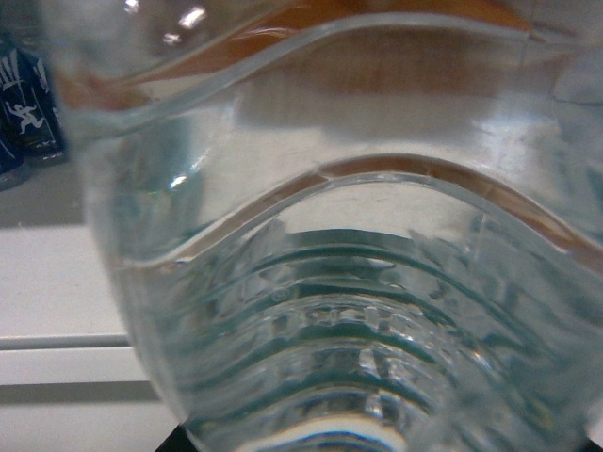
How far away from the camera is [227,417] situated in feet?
0.283

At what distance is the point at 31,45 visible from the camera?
1.275 ft

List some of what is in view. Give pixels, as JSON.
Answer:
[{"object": "water bottle", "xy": [359, 283]}]

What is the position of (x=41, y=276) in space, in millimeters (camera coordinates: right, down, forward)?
(-227, 36, 317)

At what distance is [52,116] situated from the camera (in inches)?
17.81

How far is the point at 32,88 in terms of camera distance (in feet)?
1.415

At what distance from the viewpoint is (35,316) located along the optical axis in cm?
28.1

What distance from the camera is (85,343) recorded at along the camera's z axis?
0.866 feet

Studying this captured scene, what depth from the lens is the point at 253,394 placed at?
9.5cm

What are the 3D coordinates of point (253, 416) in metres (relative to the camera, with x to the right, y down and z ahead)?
(-0.013, 0.043, 0.088)

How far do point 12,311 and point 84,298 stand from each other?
5.3 cm

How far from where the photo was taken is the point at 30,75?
421 mm
